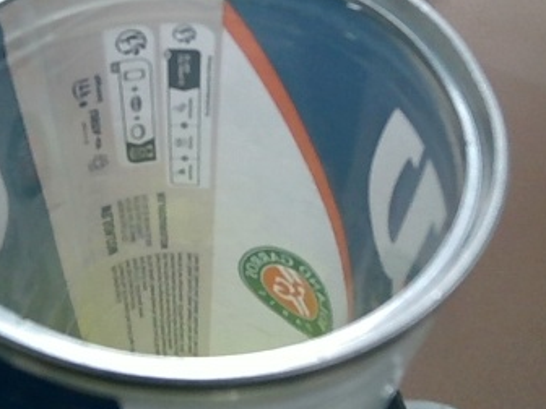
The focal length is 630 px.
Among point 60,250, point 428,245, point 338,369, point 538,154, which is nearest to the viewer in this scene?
point 338,369

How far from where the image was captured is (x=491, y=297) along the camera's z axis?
307mm

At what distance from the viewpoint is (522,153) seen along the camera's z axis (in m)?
0.366

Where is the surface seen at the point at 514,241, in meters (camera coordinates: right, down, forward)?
(0.121, 0.018, 0.328)

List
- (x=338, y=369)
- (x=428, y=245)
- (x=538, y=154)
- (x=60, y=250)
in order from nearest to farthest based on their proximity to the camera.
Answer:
1. (x=338, y=369)
2. (x=428, y=245)
3. (x=60, y=250)
4. (x=538, y=154)

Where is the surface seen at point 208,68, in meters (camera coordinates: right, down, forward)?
(-0.015, -0.033, 0.148)

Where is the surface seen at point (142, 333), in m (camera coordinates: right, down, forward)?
(-0.042, 0.041, 0.205)

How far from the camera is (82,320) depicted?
186 mm

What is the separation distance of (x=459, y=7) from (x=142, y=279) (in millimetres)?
351

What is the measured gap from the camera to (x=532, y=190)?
350 mm

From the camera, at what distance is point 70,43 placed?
0.135 m

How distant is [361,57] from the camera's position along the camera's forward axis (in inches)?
5.28

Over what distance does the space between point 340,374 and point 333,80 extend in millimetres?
78

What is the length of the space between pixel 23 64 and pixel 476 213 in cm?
9.5

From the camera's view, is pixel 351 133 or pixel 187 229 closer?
pixel 351 133

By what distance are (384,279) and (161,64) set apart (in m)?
0.073

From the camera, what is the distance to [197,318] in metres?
0.208

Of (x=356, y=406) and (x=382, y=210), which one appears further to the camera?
(x=382, y=210)

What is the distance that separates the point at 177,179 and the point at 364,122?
0.054 metres

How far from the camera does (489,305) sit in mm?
304

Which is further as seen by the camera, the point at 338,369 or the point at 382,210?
the point at 382,210

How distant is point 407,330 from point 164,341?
14.1 cm

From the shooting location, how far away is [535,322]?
0.302 m
